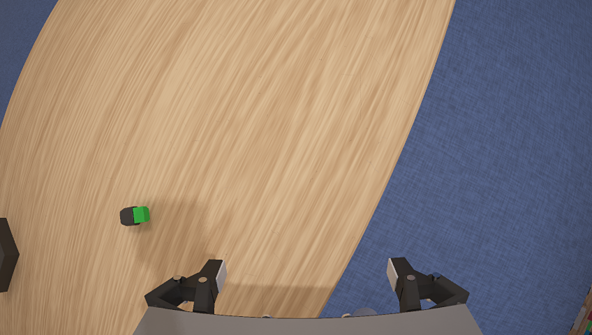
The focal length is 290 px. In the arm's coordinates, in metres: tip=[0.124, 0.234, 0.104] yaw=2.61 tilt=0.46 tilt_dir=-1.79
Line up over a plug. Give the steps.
Plug: at (134, 216)
Where the gripper would land: (315, 255)
Gap right in the picture: about -0.157 m
Gap up in the picture: about 0.026 m
Picture right, in the arm's axes = (cos(yaw), sin(yaw)) = (cos(2.61), sin(2.61)) = (-0.862, 0.507)
Picture up, in the arm's axes = (-sin(yaw), cos(yaw)) = (-0.507, -0.862)
Move = gap right * picture right + gap up * picture up = -0.157 * (-0.862, 0.507) + 0.026 * (-0.507, -0.862) = (0.122, -0.102) m
Goal = tip + move = (0.124, 0.234) + (0.122, -0.102) = (0.246, 0.132) m
Length of the move = sqrt(0.122^2 + (-0.102)^2) = 0.159 m
Lined up to begin with (within 0.02 m)? 0.159 >= 0.02, so no
